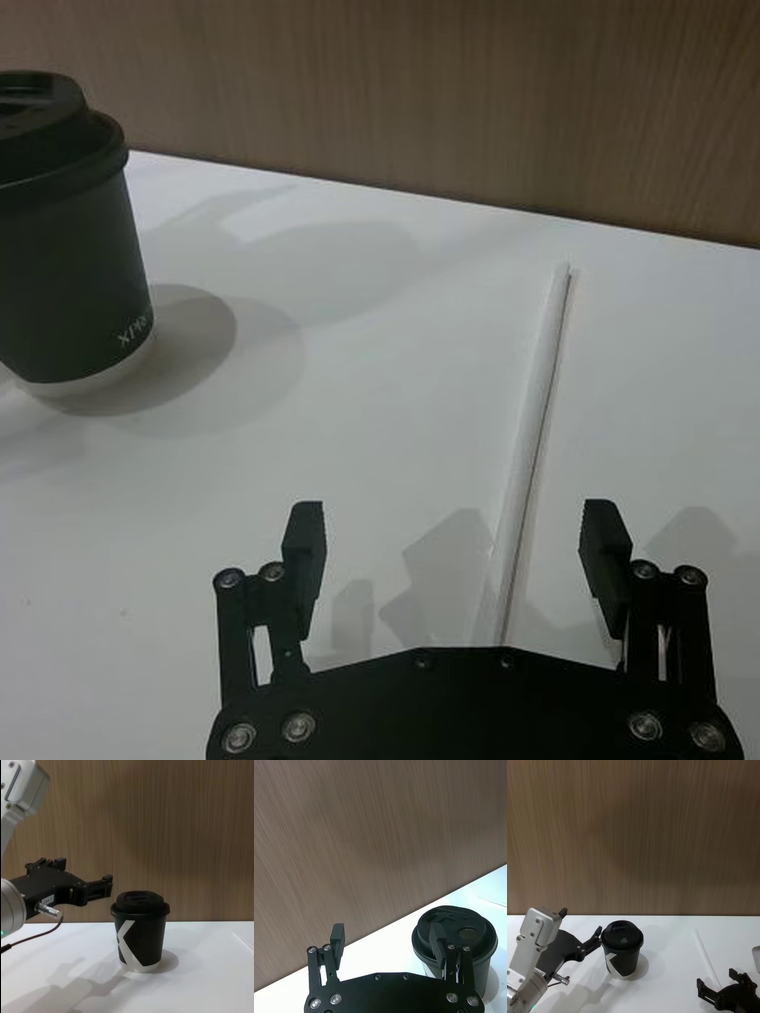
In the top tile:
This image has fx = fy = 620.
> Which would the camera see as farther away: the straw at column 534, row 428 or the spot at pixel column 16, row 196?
The straw at column 534, row 428.
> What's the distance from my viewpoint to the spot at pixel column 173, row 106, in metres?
0.430 m.
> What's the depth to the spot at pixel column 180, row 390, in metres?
0.271 m.
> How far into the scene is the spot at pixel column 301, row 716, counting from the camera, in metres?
0.105 m.
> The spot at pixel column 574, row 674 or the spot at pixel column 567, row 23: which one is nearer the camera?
The spot at pixel column 574, row 674.
